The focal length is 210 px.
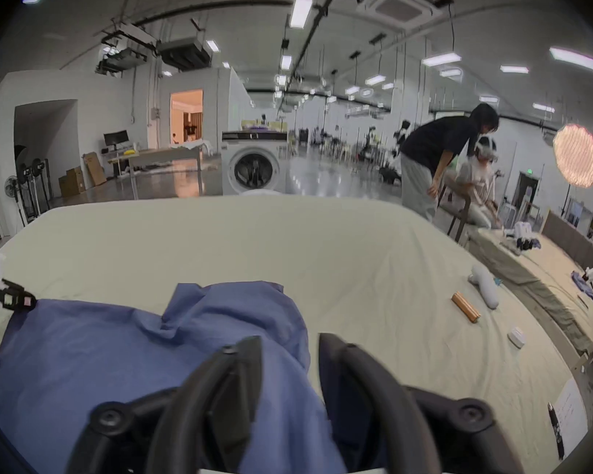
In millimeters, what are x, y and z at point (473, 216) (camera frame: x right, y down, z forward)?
(1449, -189, 1286)

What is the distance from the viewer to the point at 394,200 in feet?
10.17

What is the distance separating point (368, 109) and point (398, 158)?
3887mm

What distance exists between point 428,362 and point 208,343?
0.29 meters

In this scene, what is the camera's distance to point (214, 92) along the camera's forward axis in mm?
4981

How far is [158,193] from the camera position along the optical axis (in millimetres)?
2733

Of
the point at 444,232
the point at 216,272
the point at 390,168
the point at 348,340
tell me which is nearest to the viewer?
the point at 348,340

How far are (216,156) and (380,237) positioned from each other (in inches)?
255.24

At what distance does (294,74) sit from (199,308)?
8.52 meters

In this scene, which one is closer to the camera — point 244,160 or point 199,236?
point 199,236

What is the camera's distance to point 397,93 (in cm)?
511.7

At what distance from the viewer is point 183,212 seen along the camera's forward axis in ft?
1.94

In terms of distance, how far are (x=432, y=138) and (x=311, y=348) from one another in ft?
5.17

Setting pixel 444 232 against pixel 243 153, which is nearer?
pixel 243 153

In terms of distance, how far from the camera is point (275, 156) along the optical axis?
5.674 feet

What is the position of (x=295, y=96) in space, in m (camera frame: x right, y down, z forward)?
(-0.009, -5.063, 6.361)

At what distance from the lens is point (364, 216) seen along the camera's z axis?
0.66m

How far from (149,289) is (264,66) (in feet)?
28.43

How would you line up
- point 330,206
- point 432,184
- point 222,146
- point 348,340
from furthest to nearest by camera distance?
point 222,146 → point 432,184 → point 330,206 → point 348,340

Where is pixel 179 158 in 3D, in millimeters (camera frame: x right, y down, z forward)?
(-1015, -694, 1536)

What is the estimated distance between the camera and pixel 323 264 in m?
0.40

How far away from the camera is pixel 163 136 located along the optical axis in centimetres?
522.5
